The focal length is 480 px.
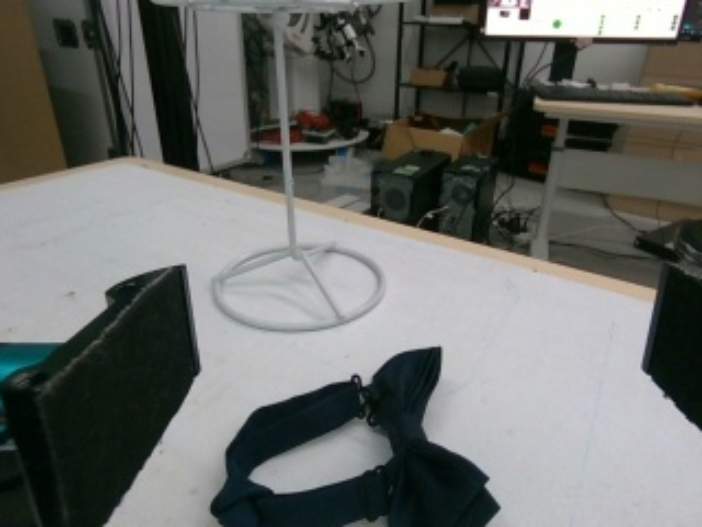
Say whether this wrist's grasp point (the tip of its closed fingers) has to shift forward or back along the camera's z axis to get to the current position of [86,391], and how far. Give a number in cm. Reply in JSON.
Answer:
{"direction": "back", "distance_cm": 4.9}

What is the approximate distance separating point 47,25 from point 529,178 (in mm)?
2550

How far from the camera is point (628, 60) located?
8.107 ft

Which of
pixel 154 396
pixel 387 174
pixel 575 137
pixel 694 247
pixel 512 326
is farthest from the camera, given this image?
pixel 575 137

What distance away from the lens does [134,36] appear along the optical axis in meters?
1.44

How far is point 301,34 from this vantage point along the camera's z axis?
284.2cm

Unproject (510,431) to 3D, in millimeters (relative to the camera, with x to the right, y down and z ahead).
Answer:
(85, 90, 252)

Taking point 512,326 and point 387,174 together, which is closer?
point 512,326

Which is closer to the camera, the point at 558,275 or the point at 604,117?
the point at 558,275

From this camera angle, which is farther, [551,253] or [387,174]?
[551,253]

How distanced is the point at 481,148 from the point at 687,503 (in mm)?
2640

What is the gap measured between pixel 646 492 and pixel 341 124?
326.9 cm

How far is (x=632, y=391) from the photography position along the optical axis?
27.9cm

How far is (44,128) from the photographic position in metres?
1.83

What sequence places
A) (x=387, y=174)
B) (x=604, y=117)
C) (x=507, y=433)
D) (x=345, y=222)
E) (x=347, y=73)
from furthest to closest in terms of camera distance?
(x=347, y=73) > (x=387, y=174) > (x=604, y=117) > (x=345, y=222) > (x=507, y=433)

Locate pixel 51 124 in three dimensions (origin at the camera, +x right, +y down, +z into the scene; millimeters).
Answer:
(-1148, -536, 1862)

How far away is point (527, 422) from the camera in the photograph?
10.13 inches

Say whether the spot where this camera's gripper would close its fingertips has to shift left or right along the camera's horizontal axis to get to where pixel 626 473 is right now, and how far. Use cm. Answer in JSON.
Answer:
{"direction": "right", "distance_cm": 12.2}

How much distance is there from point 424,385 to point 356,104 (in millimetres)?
3378

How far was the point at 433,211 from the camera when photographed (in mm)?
1825

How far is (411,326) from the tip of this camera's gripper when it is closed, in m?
0.23

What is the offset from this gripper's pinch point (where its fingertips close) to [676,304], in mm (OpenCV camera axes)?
(42, 1, -33)

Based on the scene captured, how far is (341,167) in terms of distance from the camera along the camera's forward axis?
9.253 feet

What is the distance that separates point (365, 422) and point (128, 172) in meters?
0.55

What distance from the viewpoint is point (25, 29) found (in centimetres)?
172.7

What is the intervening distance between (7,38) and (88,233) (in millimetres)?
1709

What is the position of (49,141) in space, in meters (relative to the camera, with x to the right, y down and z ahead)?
(-1.152, -0.467, 1.856)
